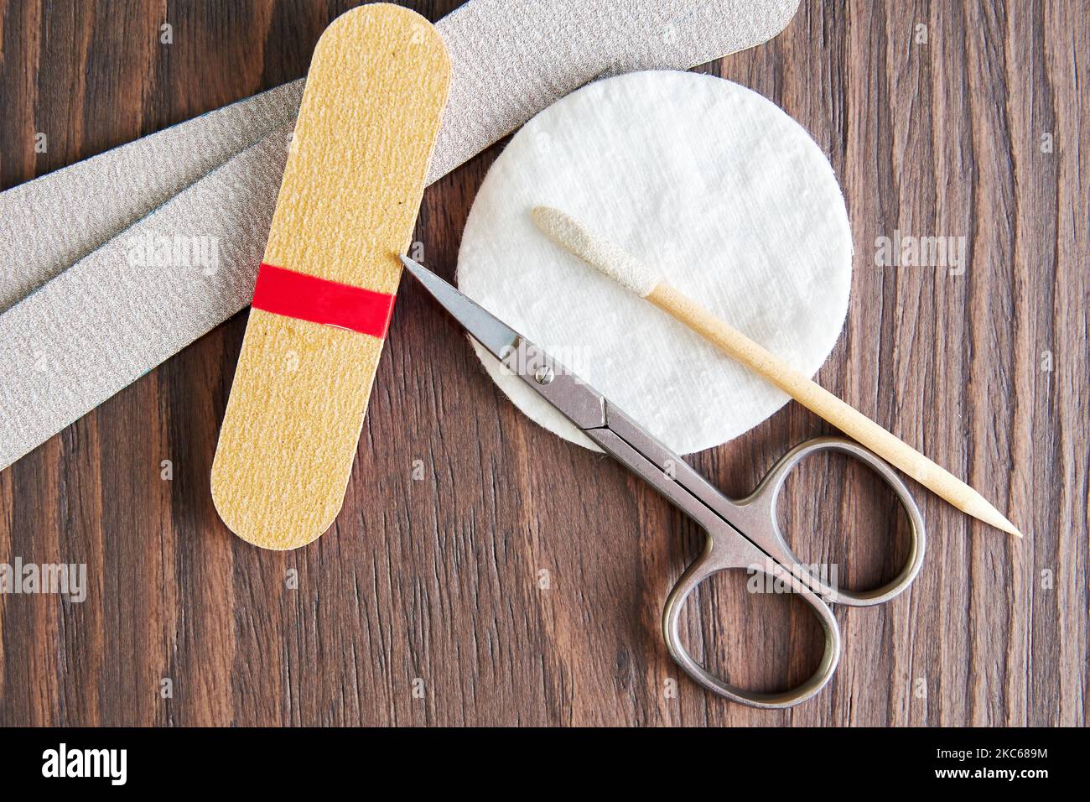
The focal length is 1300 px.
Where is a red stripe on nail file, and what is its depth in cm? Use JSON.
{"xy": [322, 300], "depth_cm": 19.3}
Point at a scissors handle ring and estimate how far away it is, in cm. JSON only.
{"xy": [722, 684], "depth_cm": 19.3}
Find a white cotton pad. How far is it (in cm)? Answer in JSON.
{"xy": [683, 228], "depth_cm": 19.5}
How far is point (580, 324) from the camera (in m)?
0.195
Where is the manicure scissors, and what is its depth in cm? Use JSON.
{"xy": [693, 497], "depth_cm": 19.0}
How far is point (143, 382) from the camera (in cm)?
20.1
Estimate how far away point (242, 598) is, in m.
0.201
